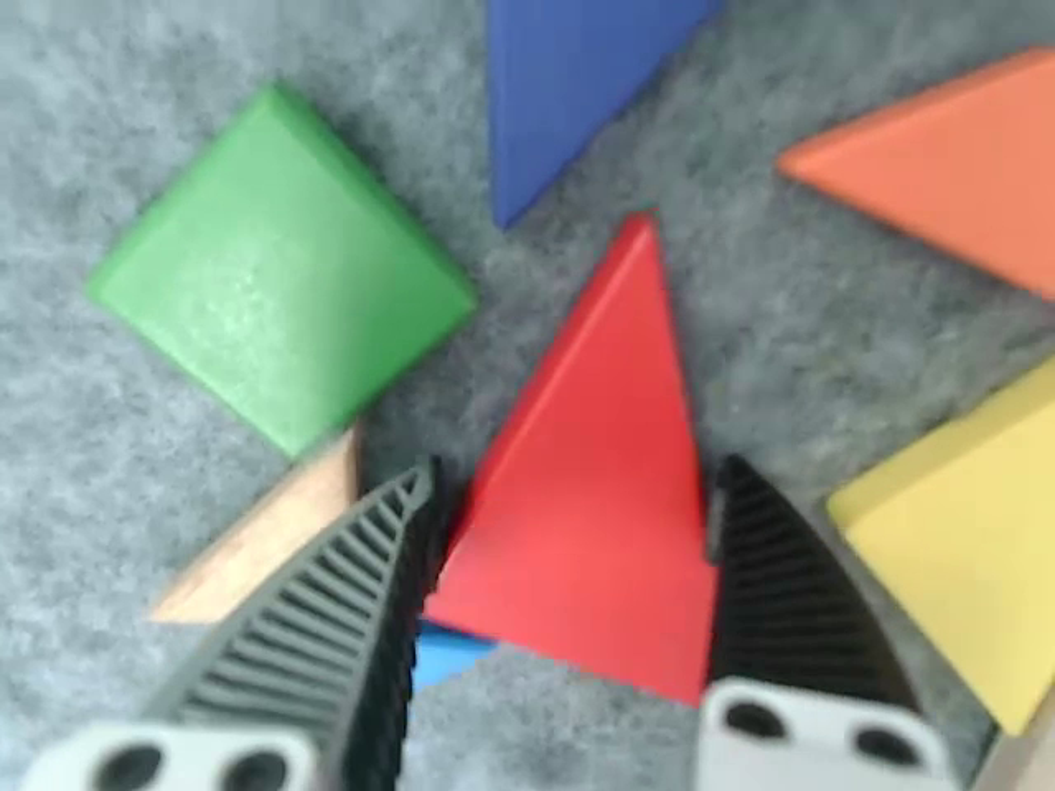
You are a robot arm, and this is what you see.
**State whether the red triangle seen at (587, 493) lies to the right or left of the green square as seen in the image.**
Right

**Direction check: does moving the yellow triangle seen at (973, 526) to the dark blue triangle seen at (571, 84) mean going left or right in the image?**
Left

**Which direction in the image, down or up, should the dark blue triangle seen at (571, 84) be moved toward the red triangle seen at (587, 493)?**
Down

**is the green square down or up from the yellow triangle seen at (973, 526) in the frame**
Up

